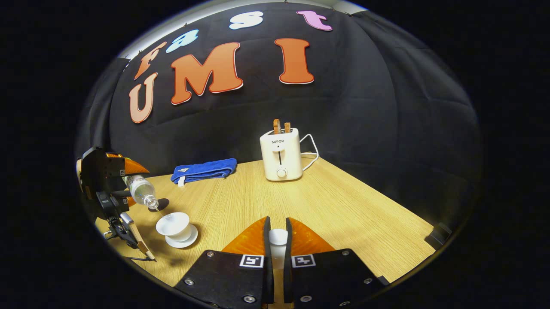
[request] Could you check if the toaster at (281,153) is closer to the camera than 69 centimeters? Yes or no?
[reply] Yes
[request] Along the viewing direction, how far away is the spot at pixel (267,114)?
[reply] About 63.6 centimeters
[request] What is the depth value of the spot at pixel (315,190)?
[reply] About 38.1 centimeters
[request] If I'm looking through this camera, how far away is the spot at pixel (331,87)?
[reply] About 57.5 centimeters
